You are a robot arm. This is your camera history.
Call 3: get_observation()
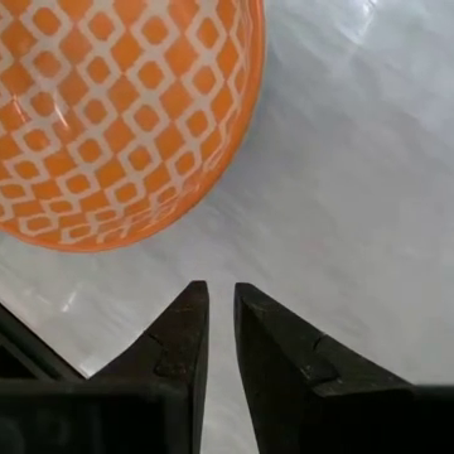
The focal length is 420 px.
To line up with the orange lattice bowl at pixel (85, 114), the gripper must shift left.
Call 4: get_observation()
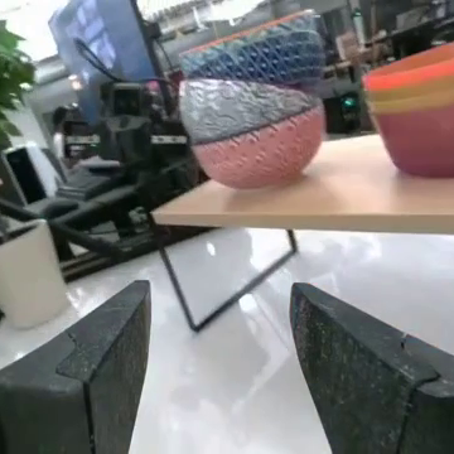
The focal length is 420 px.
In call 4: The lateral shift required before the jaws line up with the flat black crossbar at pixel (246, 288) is 5.7 cm to the right.
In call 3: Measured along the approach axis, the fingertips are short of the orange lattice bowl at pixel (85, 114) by 8.5 cm.
